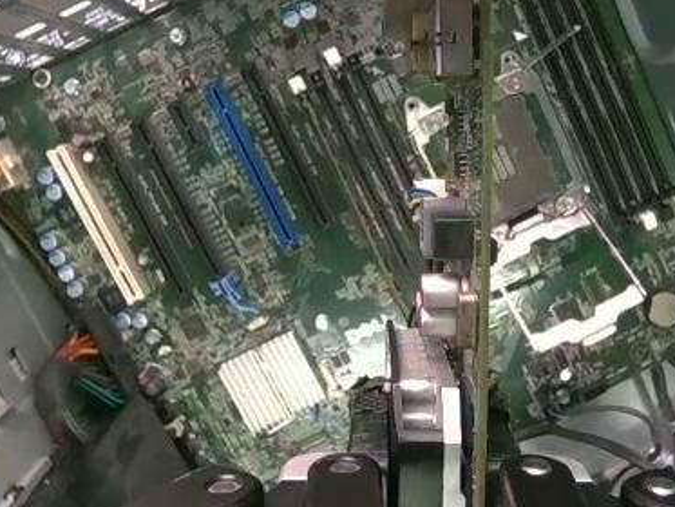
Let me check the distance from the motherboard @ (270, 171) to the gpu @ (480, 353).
26 centimeters.
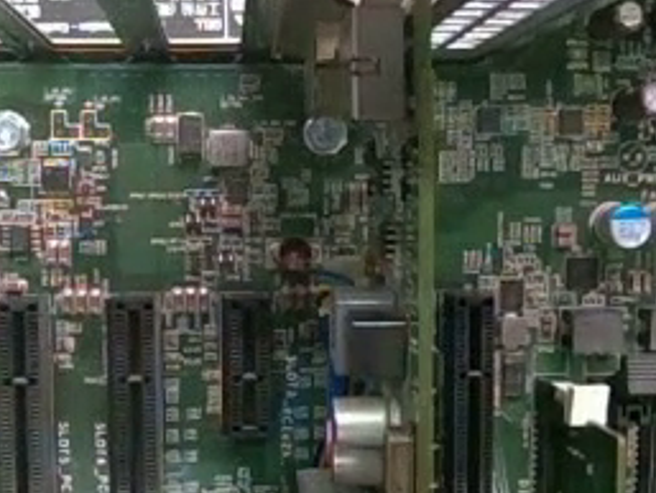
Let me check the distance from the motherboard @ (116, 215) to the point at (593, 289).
9 centimeters.
